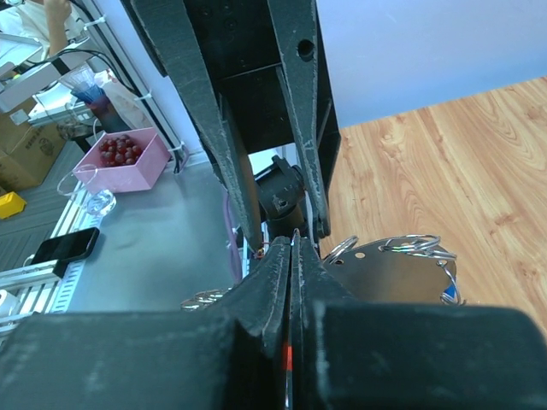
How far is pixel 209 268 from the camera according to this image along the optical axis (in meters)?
0.638

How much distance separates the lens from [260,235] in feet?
0.527

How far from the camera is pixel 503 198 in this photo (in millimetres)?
552

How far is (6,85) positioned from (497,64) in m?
0.925

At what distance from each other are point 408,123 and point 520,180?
244 millimetres

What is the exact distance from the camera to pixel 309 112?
6.28 inches

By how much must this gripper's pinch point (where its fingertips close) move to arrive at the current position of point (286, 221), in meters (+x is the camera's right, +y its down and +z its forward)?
(0.020, 0.008, 0.411)

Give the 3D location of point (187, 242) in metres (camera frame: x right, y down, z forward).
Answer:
(-0.160, 0.069, 0.698)

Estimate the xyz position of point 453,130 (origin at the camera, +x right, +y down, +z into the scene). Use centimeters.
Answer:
(34.5, -14.4, 68.3)

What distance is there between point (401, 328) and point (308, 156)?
0.427 feet

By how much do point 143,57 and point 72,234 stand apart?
398 millimetres

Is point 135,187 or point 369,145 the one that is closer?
point 369,145

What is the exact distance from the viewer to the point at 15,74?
0.644m

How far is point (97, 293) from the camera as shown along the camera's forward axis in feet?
2.233

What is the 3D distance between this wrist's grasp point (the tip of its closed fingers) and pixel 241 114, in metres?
0.086

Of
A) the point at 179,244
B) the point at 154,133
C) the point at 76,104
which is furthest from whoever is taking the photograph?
the point at 76,104

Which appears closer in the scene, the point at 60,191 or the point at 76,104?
the point at 60,191

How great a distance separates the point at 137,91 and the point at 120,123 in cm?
25.0

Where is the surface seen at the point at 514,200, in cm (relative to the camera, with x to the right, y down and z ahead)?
(37.2, -0.7, 54.3)

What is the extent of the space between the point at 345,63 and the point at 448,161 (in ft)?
0.943

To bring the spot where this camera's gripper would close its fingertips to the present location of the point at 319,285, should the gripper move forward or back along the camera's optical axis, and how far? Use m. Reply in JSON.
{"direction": "back", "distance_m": 0.056}

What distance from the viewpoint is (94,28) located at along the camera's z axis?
66.4 cm

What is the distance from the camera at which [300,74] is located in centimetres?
15.9

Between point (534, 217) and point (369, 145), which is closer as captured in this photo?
point (534, 217)

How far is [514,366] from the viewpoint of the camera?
30mm

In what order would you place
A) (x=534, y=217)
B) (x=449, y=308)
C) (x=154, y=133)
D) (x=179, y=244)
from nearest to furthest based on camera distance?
1. (x=449, y=308)
2. (x=534, y=217)
3. (x=179, y=244)
4. (x=154, y=133)

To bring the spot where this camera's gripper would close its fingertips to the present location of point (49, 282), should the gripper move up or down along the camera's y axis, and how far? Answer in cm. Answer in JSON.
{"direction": "down", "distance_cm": 13.4}
